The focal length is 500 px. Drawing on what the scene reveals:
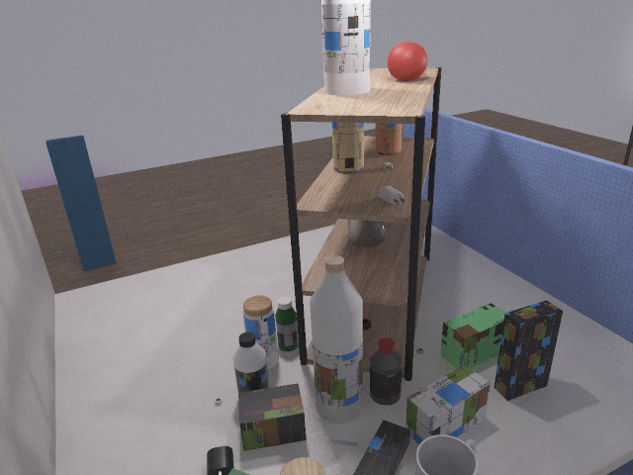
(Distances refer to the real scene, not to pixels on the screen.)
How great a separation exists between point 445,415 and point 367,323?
13.71 inches

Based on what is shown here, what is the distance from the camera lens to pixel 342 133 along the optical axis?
1.011 metres

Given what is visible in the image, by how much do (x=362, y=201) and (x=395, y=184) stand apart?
0.345ft

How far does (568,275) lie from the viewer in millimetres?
1166

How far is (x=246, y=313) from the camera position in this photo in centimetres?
97.3

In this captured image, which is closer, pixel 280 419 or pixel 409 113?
pixel 409 113

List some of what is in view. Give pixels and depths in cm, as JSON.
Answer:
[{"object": "bottle", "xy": [286, 325], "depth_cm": 105.1}, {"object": "mug", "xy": [446, 456], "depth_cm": 75.9}, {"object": "box", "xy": [448, 405], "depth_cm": 81.7}]

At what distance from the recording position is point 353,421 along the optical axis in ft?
2.958

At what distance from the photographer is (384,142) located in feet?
3.711

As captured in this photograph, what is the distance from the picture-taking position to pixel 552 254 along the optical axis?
3.917 feet

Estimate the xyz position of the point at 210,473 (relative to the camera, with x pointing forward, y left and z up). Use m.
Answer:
(0.786, 0.167, -0.371)

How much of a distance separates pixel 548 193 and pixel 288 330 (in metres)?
0.677

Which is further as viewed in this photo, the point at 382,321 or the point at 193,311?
the point at 193,311

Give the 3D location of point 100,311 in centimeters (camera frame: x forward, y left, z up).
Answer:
(125.6, 54.3, -18.5)

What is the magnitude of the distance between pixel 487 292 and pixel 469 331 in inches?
11.92

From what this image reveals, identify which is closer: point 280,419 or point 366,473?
point 366,473

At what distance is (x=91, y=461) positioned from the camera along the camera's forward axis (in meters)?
0.849

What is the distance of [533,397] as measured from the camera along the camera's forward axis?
0.933 m
